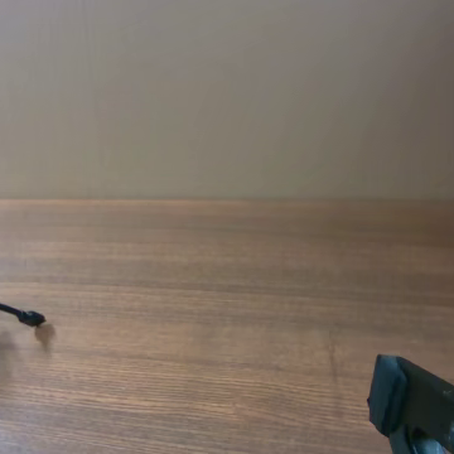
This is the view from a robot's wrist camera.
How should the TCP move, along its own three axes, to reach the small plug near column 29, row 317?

145 millimetres to the left, 163 millimetres down, 237 millimetres forward

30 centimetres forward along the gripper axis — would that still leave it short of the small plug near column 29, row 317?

no

